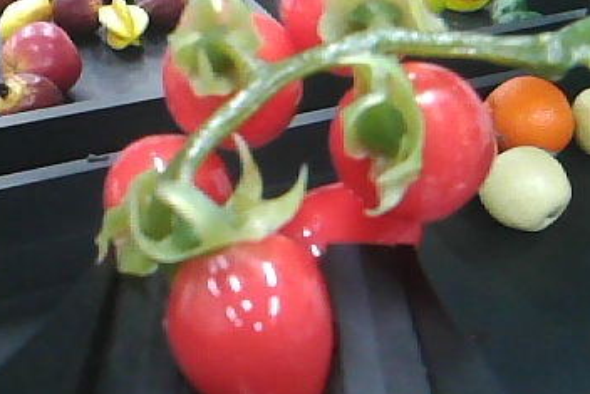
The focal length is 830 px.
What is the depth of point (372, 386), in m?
0.085
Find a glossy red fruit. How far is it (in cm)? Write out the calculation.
Position in the image: (248, 322)
Edge pixels: (182, 371), (333, 336)
Size in pixels = √((333 - 182)² + (371 - 336)²) = 155 px
Actual size ≈ 1.7 cm
Distance from the camera = focal length × actual size / size in pixels = 830 × 1.7 / 155 = 9.1 cm
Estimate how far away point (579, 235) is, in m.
0.822
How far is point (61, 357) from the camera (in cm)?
8.8
